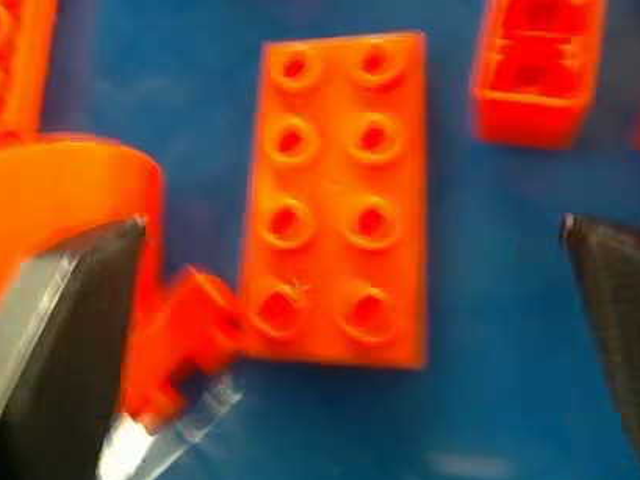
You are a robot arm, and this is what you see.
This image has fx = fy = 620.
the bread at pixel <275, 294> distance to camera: Not in the image
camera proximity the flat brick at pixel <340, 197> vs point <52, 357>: Point <52, 357>
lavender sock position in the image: Not visible
